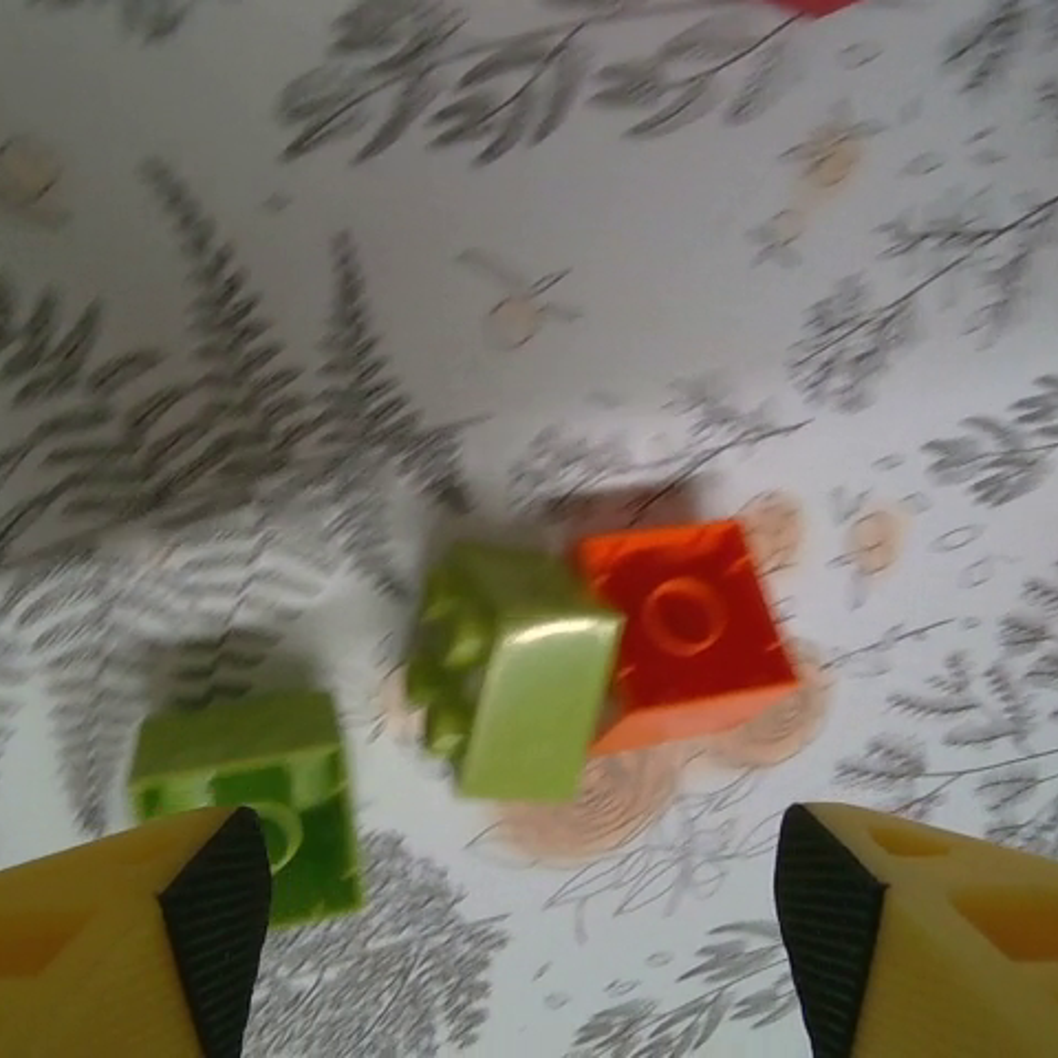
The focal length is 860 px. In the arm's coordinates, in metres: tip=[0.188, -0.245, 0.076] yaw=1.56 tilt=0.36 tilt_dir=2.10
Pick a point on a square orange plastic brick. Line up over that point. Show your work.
Square orange plastic brick: at (702, 666)
Where the gripper would land: (442, 699)
Offset right in the picture ~ 0.043 m
Offset up in the picture ~ -0.002 m
Picture right, in the arm's axes = (cos(yaw), sin(yaw)) = (cos(1.56), sin(1.56)) = (0.011, 1.000)
Picture up, in the arm's axes = (-sin(yaw), cos(yaw)) = (-1.000, 0.011)
Move = offset right * picture right + offset up * picture up = 0.043 * (0.011, 1.000) + (-0.002) * (-1.000, 0.011) = (0.002, 0.043) m
New position = tip + move = (0.188, -0.245) + (0.002, 0.043) = (0.190, -0.202) m
Length of the move = sqrt(0.002**2 + 0.043**2) = 0.043 m
Already lined up (within 0.02 m)? 0.043 >= 0.02, so no
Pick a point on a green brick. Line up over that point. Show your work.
Green brick: at (514, 640)
Where the gripper would land: (442, 699)
Offset right in the picture ~ 0.010 m
Offset up in the picture ~ 0.010 m
Picture right, in the arm's axes = (cos(yaw), sin(yaw)) = (cos(1.56), sin(1.56)) = (0.011, 1.000)
Picture up, in the arm's axes = (-sin(yaw), cos(yaw)) = (-1.000, 0.011)
Move = offset right * picture right + offset up * picture up = 0.010 * (0.011, 1.000) + 0.010 * (-1.000, 0.011) = (-0.010, 0.010) m
New position = tip + move = (0.188, -0.245) + (-0.010, 0.010) = (0.178, -0.235) m
Length of the move = sqrt((-0.010)**2 + 0.010**2) = 0.014 m
Already lined up (within 0.02 m)? 0.014 < 0.02, so yes
